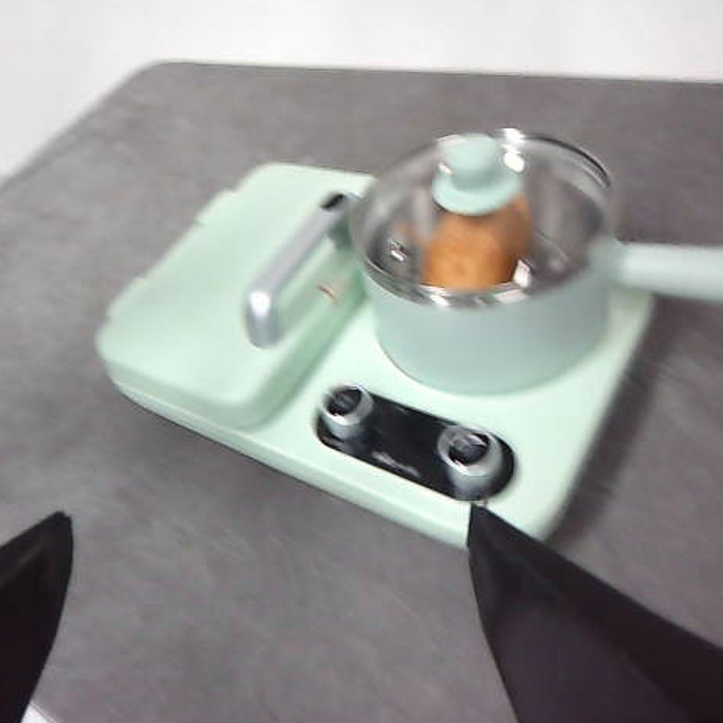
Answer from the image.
How far in the gripper's pointing direction does the brown-orange potato at x=473, y=251 lie beyond the fingertips?
0.323 meters
Sideways, where's the brown-orange potato at x=473, y=251 compared to the fingertips?
0.124 meters right
